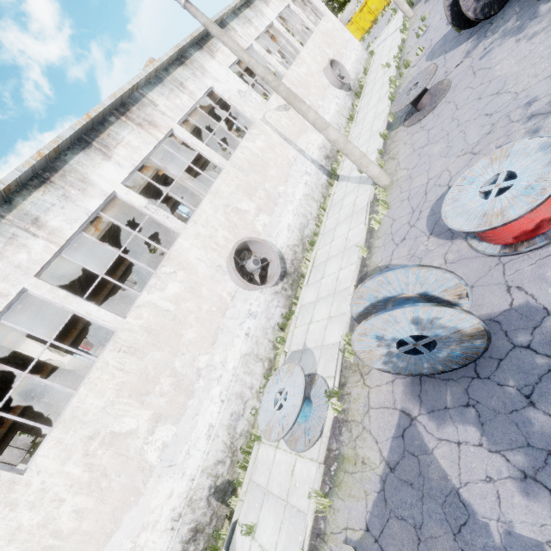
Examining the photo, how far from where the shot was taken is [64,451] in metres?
6.88

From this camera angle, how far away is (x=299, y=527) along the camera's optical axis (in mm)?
5945

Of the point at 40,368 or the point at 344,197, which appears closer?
the point at 344,197

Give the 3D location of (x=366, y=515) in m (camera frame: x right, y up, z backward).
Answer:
(1.62, -4.29, -4.93)

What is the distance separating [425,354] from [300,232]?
31.5ft

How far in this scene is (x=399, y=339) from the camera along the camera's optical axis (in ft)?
16.6

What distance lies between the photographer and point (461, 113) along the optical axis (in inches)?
352

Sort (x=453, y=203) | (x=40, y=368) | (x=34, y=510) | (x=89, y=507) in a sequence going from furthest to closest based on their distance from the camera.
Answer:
(x=40, y=368)
(x=89, y=507)
(x=34, y=510)
(x=453, y=203)

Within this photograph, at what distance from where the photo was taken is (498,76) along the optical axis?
8.34 m

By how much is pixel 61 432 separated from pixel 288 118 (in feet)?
56.5

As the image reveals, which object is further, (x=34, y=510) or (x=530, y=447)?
(x=34, y=510)

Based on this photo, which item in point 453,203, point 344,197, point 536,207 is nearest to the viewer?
point 536,207

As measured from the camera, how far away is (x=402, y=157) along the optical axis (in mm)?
10688

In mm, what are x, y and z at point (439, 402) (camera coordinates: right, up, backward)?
(2909, -2252, -4887)

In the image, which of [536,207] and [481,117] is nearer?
[536,207]

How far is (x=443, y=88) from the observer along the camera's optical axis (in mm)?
10688

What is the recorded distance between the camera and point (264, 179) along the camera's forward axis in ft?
44.4

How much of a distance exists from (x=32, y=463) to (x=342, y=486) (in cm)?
719

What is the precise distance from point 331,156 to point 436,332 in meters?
15.3

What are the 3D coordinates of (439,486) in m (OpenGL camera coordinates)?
(2.53, -3.26, -4.25)

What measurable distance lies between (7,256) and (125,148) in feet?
17.5

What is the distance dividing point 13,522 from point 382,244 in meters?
11.6

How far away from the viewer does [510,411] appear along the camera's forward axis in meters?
4.00
